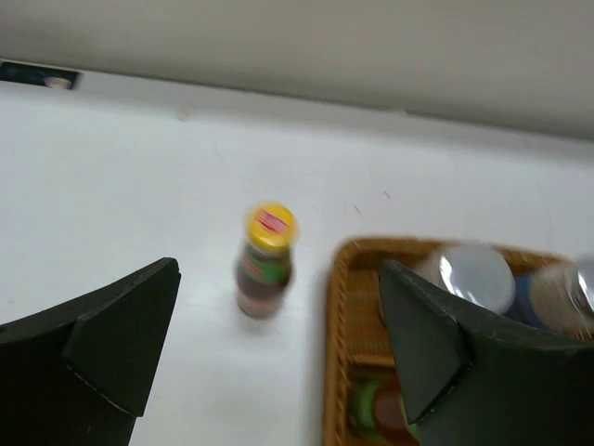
<question>At what distance from the camera does the spot at (365,376) appear? Give it in centimetres.</question>
<answer>36.0 cm</answer>
<question>At what distance from the camera does the spot at (358,287) appear? Give it in centimetres.</question>
<answer>41.6 cm</answer>
<question>At what distance from the camera does the spot at (340,324) appear? Give it in centimetres.</question>
<answer>34.5 cm</answer>
<question>At what distance from the camera does the spot at (518,361) appear? Give it in centimetres.</question>
<answer>5.7 cm</answer>
